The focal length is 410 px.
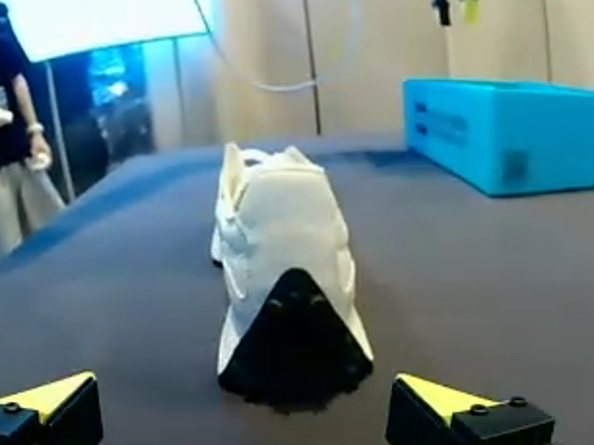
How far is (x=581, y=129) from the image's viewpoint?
476mm

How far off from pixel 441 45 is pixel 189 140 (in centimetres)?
140.8

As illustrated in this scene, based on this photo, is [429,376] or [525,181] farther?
[525,181]

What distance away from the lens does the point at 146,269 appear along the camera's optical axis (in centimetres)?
38.2

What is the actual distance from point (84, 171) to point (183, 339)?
2079 mm

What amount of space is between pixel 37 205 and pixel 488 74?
6.851 ft

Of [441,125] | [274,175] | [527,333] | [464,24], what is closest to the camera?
[274,175]

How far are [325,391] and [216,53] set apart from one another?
2.04m

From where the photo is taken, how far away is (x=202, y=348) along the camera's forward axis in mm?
260

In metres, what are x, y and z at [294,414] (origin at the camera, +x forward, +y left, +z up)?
(0.202, 0.000, -0.102)

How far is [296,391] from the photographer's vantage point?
0.21 meters

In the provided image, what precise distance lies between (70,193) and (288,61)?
1281 millimetres

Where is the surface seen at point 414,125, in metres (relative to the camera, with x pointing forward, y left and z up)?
(0.758, -0.231, 0.187)

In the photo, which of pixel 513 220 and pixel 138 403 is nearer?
pixel 138 403

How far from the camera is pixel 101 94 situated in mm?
2071

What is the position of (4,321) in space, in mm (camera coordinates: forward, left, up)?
(290, 260, -89)

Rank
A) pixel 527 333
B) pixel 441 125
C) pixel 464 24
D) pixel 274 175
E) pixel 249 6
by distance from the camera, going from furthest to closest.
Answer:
pixel 249 6 → pixel 464 24 → pixel 441 125 → pixel 527 333 → pixel 274 175

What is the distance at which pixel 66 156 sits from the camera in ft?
5.99

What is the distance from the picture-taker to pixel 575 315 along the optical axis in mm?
250

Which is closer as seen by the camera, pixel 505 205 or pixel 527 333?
pixel 527 333

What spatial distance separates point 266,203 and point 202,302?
0.526ft

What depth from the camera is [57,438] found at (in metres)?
0.08

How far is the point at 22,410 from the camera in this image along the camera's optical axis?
2.81 inches
